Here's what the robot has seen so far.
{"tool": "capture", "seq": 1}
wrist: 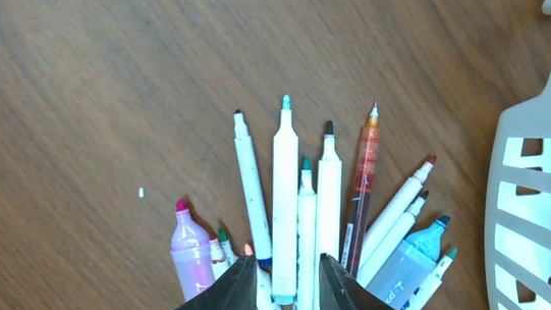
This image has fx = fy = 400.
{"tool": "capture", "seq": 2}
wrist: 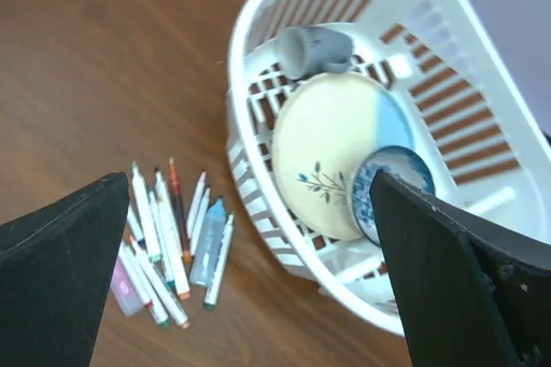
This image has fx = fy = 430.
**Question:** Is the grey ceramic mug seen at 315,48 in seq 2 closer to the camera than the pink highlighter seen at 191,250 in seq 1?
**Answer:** Nope

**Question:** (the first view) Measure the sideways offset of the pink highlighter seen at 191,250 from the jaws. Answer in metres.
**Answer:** Left 0.051 metres

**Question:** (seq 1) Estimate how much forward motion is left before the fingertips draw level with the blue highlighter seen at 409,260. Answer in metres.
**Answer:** 0.040 metres

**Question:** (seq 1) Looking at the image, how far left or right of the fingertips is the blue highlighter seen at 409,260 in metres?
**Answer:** Right 0.067 metres

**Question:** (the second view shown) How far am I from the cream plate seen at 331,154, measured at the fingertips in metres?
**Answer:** 0.384 metres

